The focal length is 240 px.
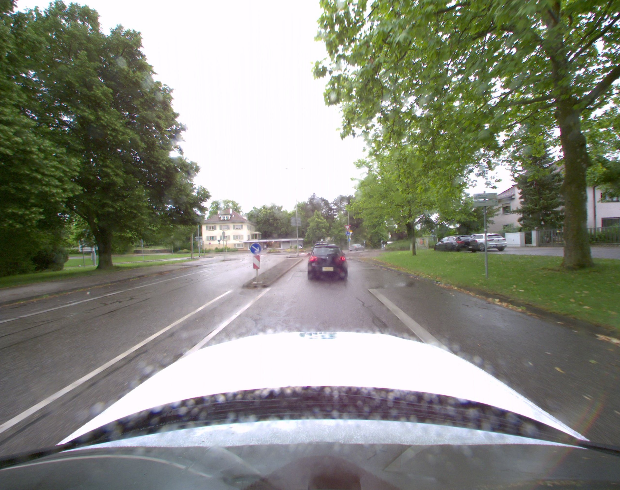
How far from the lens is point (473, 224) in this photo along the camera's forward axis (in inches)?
1244

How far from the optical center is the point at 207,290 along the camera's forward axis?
8.46m

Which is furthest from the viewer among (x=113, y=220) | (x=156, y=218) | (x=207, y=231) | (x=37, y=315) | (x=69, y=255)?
(x=207, y=231)

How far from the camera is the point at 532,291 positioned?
235 inches

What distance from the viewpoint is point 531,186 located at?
80.2ft

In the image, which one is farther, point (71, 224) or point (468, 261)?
point (71, 224)

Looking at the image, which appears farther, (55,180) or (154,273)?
(154,273)

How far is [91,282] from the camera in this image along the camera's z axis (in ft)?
40.0

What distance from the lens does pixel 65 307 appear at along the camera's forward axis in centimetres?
701

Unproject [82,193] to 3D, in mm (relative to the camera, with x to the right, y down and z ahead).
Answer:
(-11126, -2508, 11740)

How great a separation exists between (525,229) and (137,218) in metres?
34.7

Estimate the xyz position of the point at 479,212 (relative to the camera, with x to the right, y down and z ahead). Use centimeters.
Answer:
(2294, -435, 3136)

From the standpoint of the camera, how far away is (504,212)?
3348 centimetres

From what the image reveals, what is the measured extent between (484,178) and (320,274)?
35.2 ft

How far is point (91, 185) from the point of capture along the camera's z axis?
15.4 meters

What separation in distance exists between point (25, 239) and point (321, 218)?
179 feet

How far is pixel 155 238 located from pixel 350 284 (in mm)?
20735

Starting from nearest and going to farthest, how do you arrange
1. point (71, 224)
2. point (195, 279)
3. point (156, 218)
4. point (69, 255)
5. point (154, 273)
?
point (195, 279) → point (154, 273) → point (156, 218) → point (71, 224) → point (69, 255)

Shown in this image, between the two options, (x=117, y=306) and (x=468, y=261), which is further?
(x=468, y=261)

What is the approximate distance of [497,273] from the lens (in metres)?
8.38

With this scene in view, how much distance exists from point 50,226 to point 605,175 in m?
35.9

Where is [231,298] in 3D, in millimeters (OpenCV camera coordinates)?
(-2209, 1493, 6766)

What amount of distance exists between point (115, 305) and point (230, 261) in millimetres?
19999
